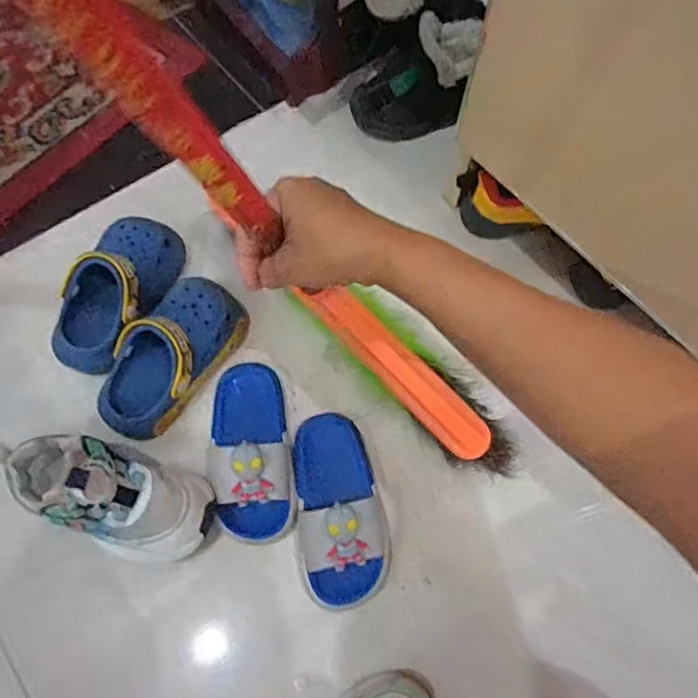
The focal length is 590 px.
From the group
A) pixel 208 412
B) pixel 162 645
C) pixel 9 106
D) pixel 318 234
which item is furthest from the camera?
pixel 9 106

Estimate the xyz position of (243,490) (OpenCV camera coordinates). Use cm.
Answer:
(-9.4, 12.6, 52.3)

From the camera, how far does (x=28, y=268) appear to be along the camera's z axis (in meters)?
0.663

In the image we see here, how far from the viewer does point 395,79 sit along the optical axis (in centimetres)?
69.8

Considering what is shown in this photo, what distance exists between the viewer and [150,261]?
1.972 feet

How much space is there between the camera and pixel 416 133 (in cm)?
71.4

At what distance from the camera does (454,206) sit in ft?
2.267

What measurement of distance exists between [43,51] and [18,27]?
0.207 ft

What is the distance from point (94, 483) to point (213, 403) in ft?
0.445

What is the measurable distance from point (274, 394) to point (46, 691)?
31.5cm

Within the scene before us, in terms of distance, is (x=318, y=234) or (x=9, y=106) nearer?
(x=318, y=234)

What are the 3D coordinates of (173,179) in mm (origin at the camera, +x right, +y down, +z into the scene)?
(-220, -213, 737)

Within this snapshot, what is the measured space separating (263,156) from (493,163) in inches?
12.30

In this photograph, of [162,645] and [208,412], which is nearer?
[162,645]

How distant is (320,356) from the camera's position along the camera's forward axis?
618 millimetres

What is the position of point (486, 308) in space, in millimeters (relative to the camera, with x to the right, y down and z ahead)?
(69, -20, 295)

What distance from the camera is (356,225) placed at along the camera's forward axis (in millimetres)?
323

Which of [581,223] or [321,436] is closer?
[581,223]

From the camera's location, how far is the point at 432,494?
1.827 feet

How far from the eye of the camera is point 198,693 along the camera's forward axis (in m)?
0.502

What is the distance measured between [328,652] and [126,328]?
34.5cm

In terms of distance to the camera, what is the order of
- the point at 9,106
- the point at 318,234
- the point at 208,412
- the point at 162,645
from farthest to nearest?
the point at 9,106, the point at 208,412, the point at 162,645, the point at 318,234

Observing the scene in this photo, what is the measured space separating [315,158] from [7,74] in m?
0.416
